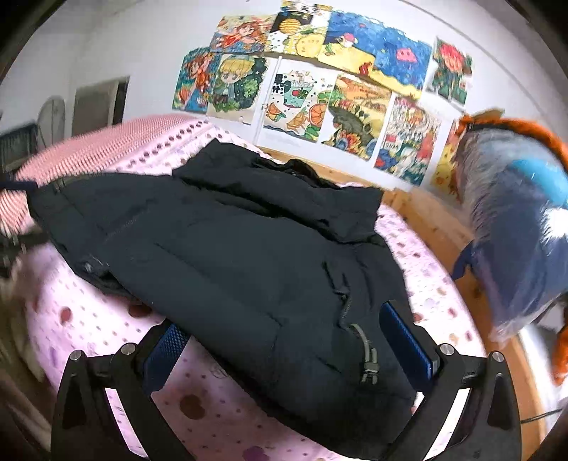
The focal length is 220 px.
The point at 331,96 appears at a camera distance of 796 millimetres.
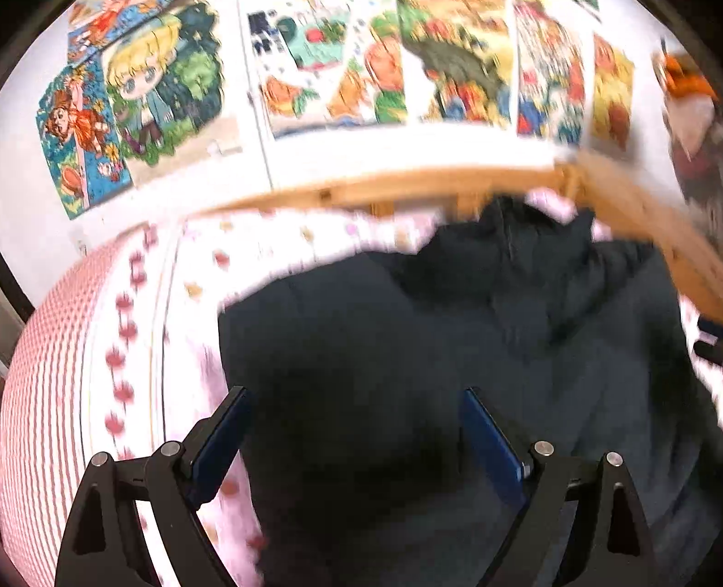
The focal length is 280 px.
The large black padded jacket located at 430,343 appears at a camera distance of 205 millimetres.
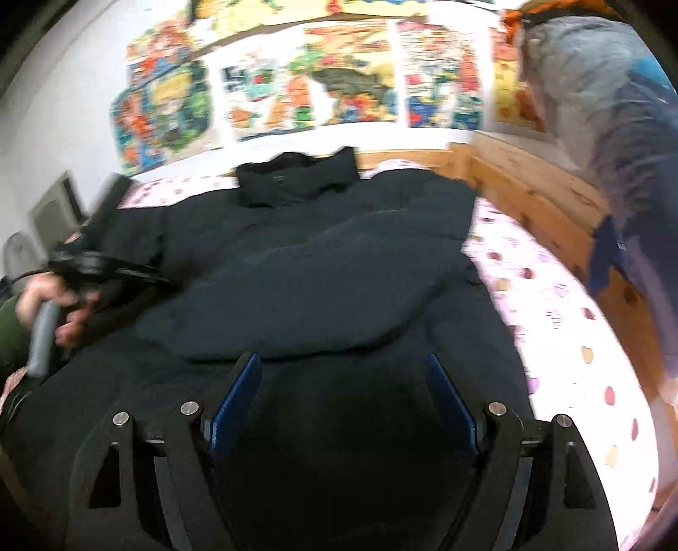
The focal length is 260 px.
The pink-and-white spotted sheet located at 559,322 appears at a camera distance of 173 millimetres.
